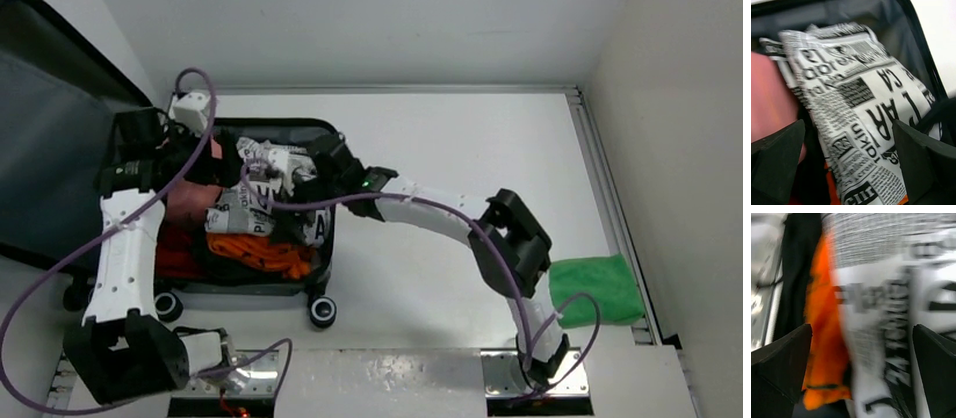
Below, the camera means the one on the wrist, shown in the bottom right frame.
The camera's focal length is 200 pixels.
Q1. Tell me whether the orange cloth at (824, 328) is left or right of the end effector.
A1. Left, that's it.

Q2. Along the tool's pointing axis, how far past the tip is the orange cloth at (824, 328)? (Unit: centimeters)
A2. 1.2 centimeters ahead.

